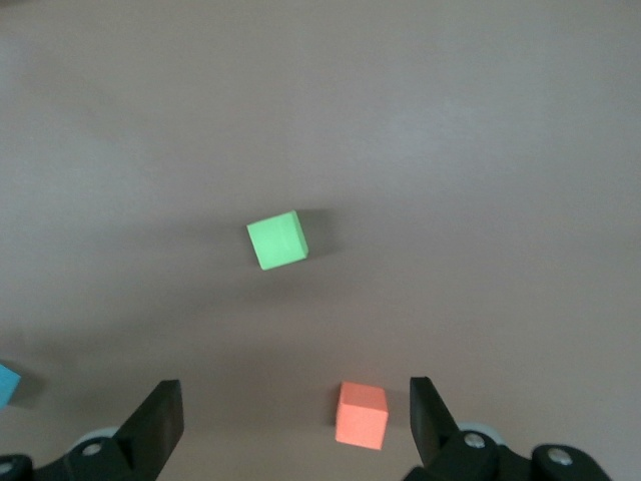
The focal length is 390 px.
- Suppose the picture is drawn on a screen starting at its bottom row. Which shows up first, the green block at (276, 235) or the orange block at (362, 416)?
= the orange block
- If the image is revealed gradually from the bottom up, which of the green block at (276, 235) or the orange block at (362, 416) appears last?
= the green block
